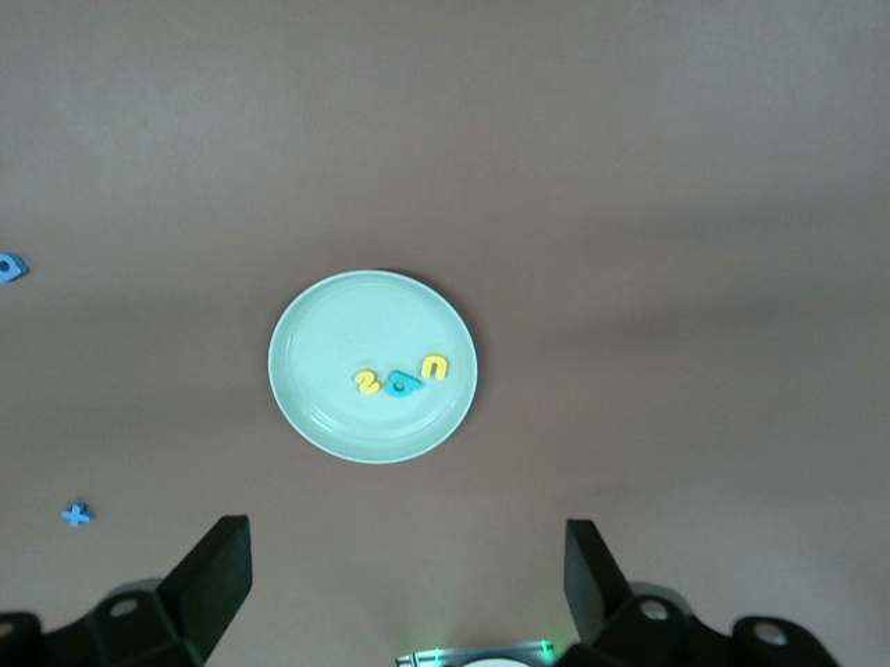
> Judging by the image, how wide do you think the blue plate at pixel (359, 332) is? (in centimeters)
20 centimeters.
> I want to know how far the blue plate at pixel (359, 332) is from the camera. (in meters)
0.52 meters.
